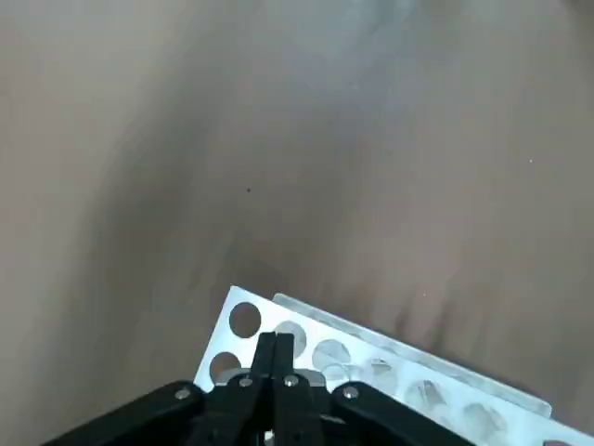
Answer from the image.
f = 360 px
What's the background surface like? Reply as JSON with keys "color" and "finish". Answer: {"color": "brownish-grey", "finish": "smooth, slightly shiny"}
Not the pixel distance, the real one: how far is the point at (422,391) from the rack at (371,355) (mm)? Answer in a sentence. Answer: The distance separating the point at (422,391) and the rack at (371,355) is roughly 32 millimetres.
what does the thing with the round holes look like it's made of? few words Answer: Probably white or clear plastic
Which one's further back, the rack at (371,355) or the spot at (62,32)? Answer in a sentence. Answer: Given the rack at (371,355) and the spot at (62,32), the farther one from the lens is the spot at (62,32).
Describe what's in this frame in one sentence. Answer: A black gripper is at the bottom edge over a pale, flat piece with rows of round holes and a second layer behind it, above a blurry brownish-grey surface.
